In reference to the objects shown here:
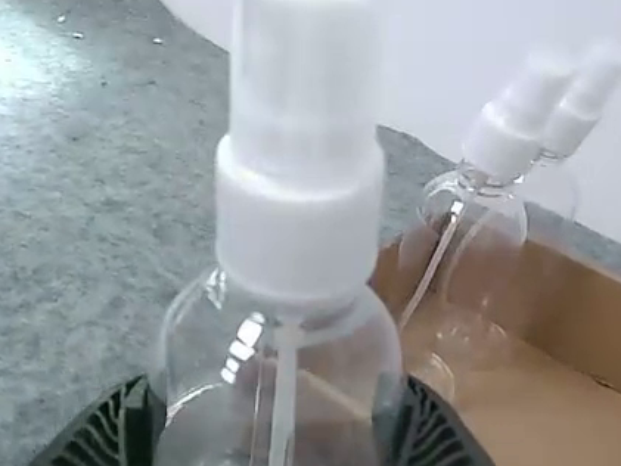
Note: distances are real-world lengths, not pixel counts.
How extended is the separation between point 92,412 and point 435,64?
16.61 inches

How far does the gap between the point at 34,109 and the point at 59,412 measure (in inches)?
10.50

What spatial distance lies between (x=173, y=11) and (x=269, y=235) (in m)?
0.612

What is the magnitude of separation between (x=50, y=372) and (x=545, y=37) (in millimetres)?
351

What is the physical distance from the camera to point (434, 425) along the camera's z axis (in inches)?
4.32

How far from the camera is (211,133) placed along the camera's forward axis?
0.462 m

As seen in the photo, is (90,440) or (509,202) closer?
(90,440)

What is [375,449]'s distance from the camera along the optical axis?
120 mm

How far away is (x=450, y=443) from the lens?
0.104 m

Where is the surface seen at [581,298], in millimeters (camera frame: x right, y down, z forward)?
(121, 29, 299)

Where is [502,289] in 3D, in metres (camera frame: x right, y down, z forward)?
(0.083, 0.025, 0.289)

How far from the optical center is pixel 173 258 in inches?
12.98

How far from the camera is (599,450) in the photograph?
0.272m

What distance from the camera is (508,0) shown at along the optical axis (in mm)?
437

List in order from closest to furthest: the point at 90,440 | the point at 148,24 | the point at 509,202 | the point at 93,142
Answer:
the point at 90,440
the point at 509,202
the point at 93,142
the point at 148,24

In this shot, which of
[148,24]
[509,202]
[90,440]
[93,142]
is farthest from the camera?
[148,24]

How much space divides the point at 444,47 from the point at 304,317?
406 mm

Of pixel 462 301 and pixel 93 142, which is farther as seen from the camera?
pixel 93 142

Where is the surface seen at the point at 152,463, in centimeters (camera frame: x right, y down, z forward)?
(-2.8, 4.1, 11.6)

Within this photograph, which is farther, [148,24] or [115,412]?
[148,24]

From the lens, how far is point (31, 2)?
2.036 ft

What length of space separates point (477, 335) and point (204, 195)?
7.03 inches

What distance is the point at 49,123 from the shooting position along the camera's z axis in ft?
1.412
